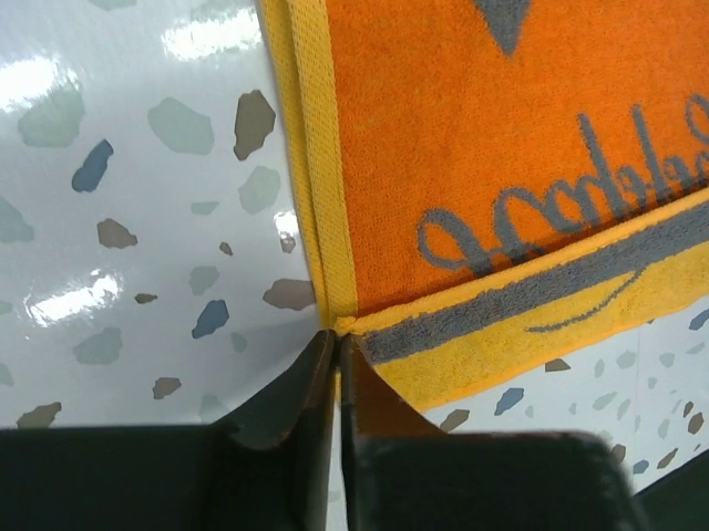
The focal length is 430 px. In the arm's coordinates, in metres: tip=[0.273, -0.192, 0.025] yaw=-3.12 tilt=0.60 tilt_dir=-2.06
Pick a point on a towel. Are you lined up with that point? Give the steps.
Towel: at (501, 155)
Spot straight below the gripper: (328, 325)
Offset right in the image ≈ 0.066 m
Offset up in the image ≈ 0.060 m
Image right, in the arm's axes = (cos(yaw), sin(yaw)) = (cos(-3.12), sin(-3.12)) = (-1.000, -0.022)
Image up, in the arm's axes = (-sin(yaw), cos(yaw)) = (0.022, -1.000)
Move = offset right · image right + offset up · image up = 0.066 · (-1.000, -0.022) + 0.060 · (0.022, -1.000) = (-0.065, -0.061) m
Target = tip + move = (0.273, -0.192) + (-0.065, -0.061) = (0.208, -0.253) m
Distance to move = √((-0.065)² + (-0.061)²) = 0.089 m
Lined up (within 0.02 m)? 0.089 ≥ 0.02, so no
